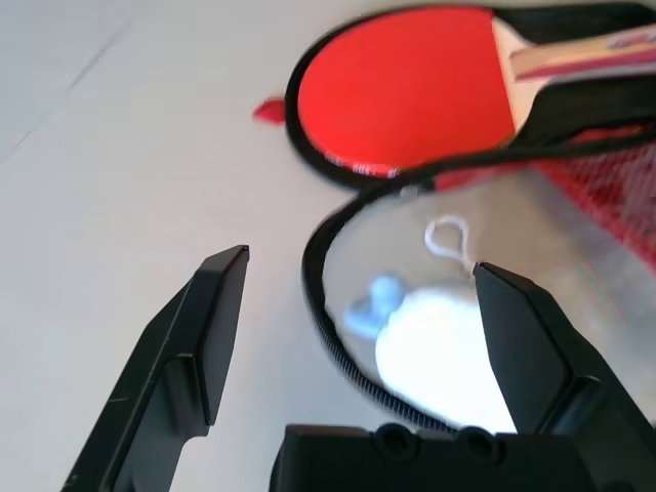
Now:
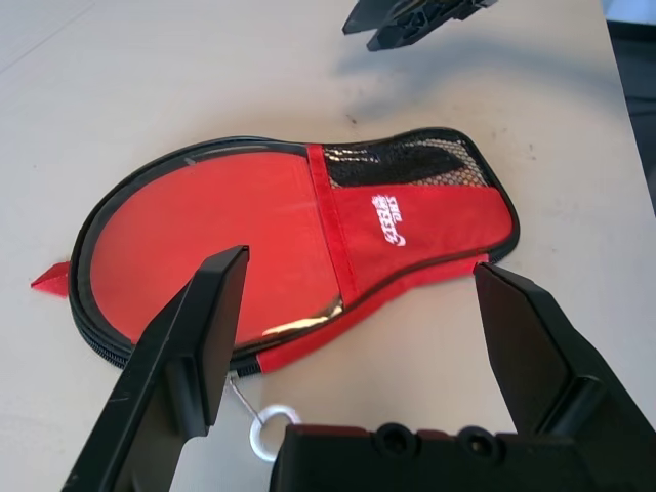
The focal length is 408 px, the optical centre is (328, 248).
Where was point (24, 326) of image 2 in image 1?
[249, 144]
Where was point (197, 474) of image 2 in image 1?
[382, 258]
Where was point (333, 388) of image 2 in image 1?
[499, 212]
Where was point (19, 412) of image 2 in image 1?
[254, 202]
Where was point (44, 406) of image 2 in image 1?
[269, 200]
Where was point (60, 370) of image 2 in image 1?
[278, 178]
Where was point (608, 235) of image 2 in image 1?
out of view
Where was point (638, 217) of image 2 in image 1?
out of view
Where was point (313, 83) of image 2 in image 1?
out of view
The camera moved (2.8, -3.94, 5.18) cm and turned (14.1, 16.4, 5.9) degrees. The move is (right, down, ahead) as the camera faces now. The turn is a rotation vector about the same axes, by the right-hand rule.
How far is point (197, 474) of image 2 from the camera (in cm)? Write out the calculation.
Match in image 1: (382, 258)
Lens distortion: small
Without the rotation = (382, 258) rotated by (-14.1, -16.4, -5.9) degrees = (270, 362)
Shift in y = 362 - 474 = -112 px
Pixels from centre = 362 - 248 = 114 px
Depth = (focal length × move down - pixels from centre × move ahead) / shift = (408 × (-3.94) - 114 × 5.18) / (-112) = (-1607.52 - 590.52) / (-112) = -2198.04 / (-112) = 19.6 cm
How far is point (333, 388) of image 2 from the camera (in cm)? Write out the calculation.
Match in image 1: (499, 212)
Lens distortion: small
Without the rotation = (499, 212) rotated by (-14.1, -16.4, -5.9) degrees = (374, 302)
Shift in y = 302 - 388 = -86 px
Pixels from centre = 302 - 248 = 54 px
Depth = (focal length × move down - pixels from centre × move ahead) / shift = (408 × (-3.94) - 54 × 5.18) / (-86) = (-1607.52 - 279.72) / (-86) = -1887.24 / (-86) = 21.9 cm
